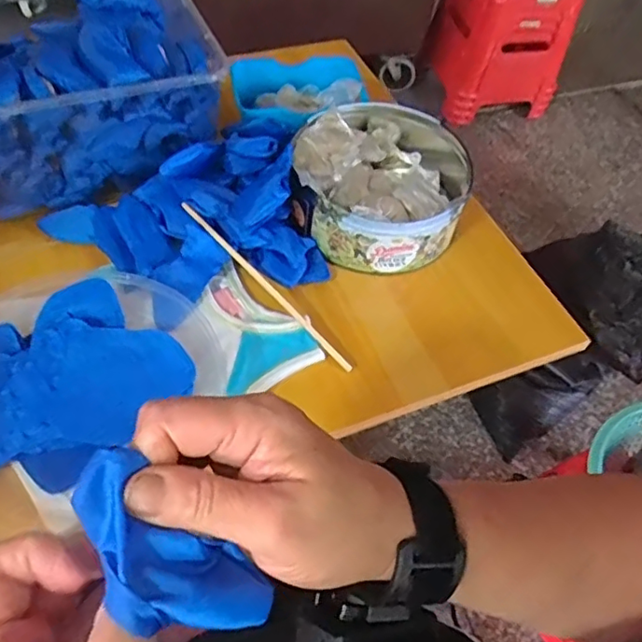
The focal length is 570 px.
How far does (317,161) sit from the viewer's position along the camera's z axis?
59.3 cm

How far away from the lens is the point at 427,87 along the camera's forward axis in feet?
5.080

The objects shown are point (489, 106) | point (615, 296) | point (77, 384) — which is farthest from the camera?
point (489, 106)

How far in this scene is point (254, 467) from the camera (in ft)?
0.741

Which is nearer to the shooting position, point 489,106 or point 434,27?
point 434,27

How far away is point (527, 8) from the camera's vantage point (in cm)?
128.6

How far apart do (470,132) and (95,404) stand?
129.5cm

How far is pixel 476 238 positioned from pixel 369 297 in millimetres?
144

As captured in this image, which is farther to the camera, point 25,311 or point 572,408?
point 572,408

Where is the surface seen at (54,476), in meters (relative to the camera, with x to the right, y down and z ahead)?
(-0.200, 0.117, 0.432)

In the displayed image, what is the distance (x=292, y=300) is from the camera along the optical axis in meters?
0.551

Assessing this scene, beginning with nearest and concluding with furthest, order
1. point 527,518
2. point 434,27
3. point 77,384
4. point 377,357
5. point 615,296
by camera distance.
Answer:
point 527,518
point 77,384
point 377,357
point 615,296
point 434,27

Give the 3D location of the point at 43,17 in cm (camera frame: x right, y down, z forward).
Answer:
(-32.5, -35.6, 67.3)

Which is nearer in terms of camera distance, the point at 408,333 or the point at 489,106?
the point at 408,333

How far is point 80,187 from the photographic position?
1.878 feet

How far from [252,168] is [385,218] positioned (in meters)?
0.147

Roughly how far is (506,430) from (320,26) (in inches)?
38.92

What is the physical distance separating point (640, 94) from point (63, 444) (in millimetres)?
1666

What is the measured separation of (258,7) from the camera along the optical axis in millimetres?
1288

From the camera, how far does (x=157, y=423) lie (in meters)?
0.223

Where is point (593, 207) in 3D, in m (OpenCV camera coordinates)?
(0.640, -0.266, 1.346)

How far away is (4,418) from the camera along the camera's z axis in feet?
1.462

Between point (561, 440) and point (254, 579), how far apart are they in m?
0.913
